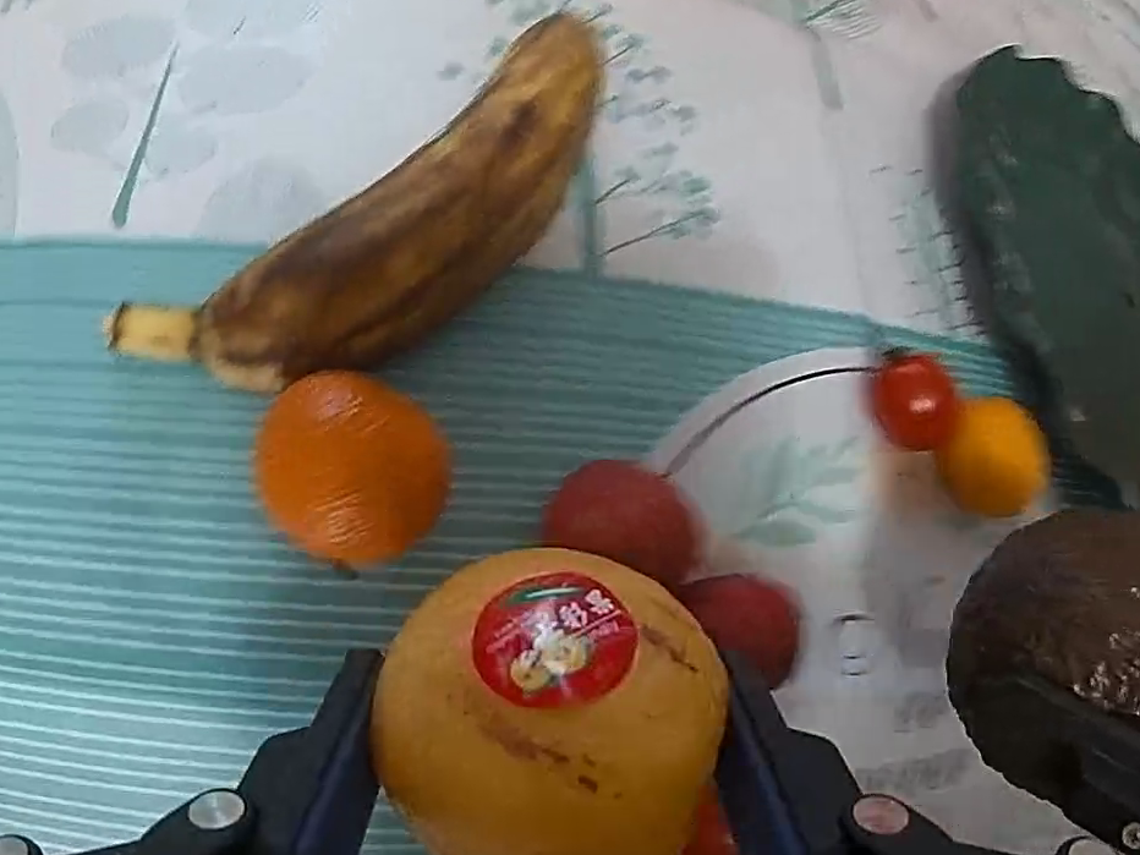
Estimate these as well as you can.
Input: Which has the larger distance to the camera, the orange @ 347,453 or the scalloped plate @ 1102,288?
Output: the scalloped plate
Input: To pick up the orange @ 347,453, how wide is it across?
Output: 3.9 cm
Input: What width must the gripper clear to close on the sticker @ 552,641?
Output: 2.1 cm
Input: Give me the depth of the sticker @ 552,641.
Output: 9.3 cm
Input: What's the depth to the brown banana @ 403,255?
Output: 14.9 cm
